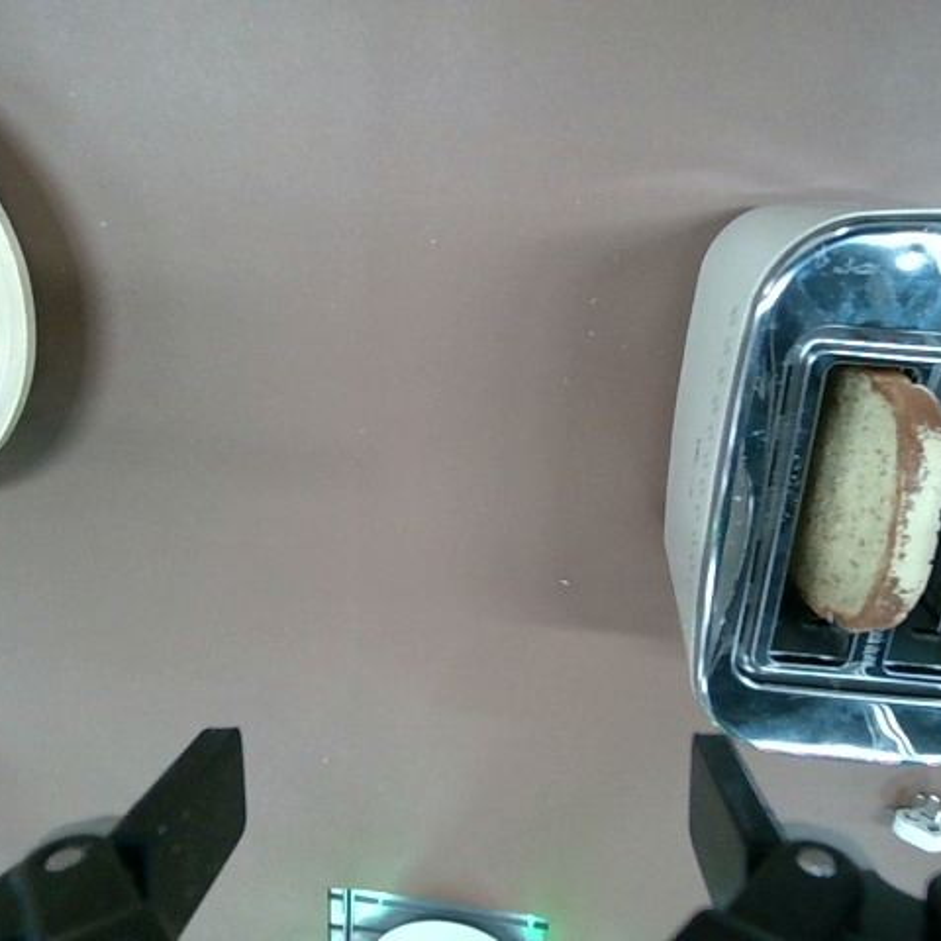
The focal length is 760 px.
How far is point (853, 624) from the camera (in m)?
0.30
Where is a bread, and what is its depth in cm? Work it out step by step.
Pixel: (867, 498)
Opposite edges: (847, 632), (900, 370)
Span in pixels = √((900 - 847)² + (632 - 370)²) = 267 px
Actual span ≈ 10.6 cm
Depth = focal length × actual span / span in pixels = 760 × 10.6 / 267 = 30.2 cm
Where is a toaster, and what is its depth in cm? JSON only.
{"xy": [716, 451], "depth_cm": 32.1}
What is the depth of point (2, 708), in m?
0.62
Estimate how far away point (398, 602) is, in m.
0.55
